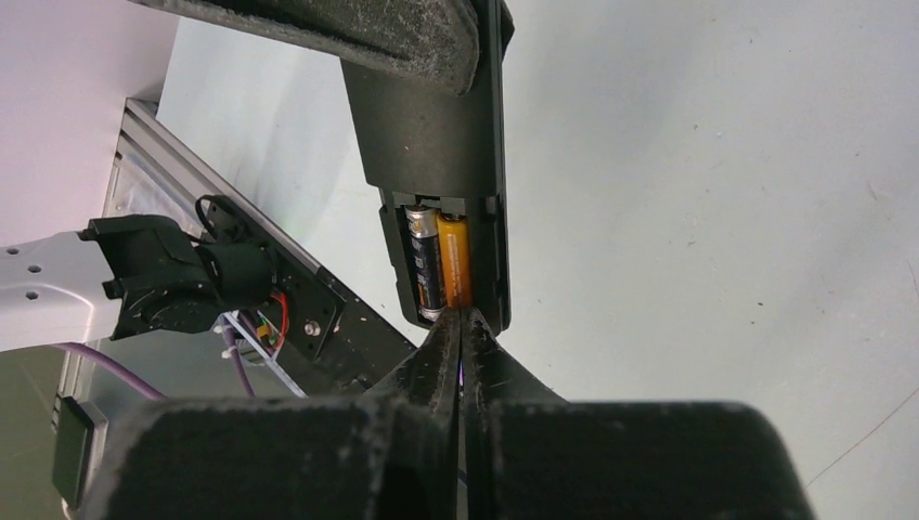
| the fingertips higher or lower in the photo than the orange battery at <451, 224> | Lower. |
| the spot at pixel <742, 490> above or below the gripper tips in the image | Below. |
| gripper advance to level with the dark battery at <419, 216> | 0.8 centimetres. |
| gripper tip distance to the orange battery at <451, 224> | 3.7 centimetres. |
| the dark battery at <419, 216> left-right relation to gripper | Left. |
